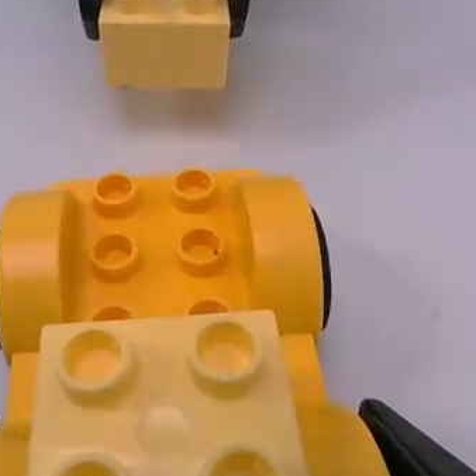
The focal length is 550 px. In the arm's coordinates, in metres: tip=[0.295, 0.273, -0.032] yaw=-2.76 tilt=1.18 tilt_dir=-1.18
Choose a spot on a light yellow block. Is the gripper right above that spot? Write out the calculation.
Light yellow block: at (165, 431)
Spot straight below the gripper: (177, 435)
Error right in the image ~ 0.000 m
Error up in the image ~ -0.011 m
Image right, in the arm's axes = (cos(yaw), sin(yaw)) = (cos(-2.76), sin(-2.76)) = (-0.928, -0.372)
Image up, in the arm's axes = (-sin(yaw), cos(yaw)) = (0.372, -0.928)
Move = error right * image right + error up * image up = 0.000 * (-0.928, -0.372) + (-0.011) * (0.372, -0.928) = (-0.004, 0.010) m
Goal = tip + move = (0.295, 0.273) + (-0.004, 0.010) = (0.291, 0.283) m
Length of the move = sqrt((-0.004)**2 + 0.010**2) = 0.011 m
Lined up (within 0.02 m)? 0.011 < 0.02, so yes
